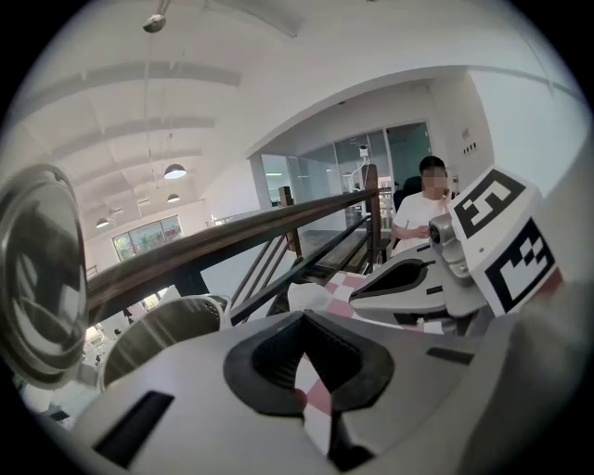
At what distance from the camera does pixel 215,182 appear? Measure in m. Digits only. 3.82
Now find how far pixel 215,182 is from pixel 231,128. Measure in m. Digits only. 1.95
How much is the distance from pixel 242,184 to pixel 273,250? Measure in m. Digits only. 1.98
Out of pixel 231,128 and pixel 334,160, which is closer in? pixel 231,128
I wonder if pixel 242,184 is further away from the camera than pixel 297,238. Yes
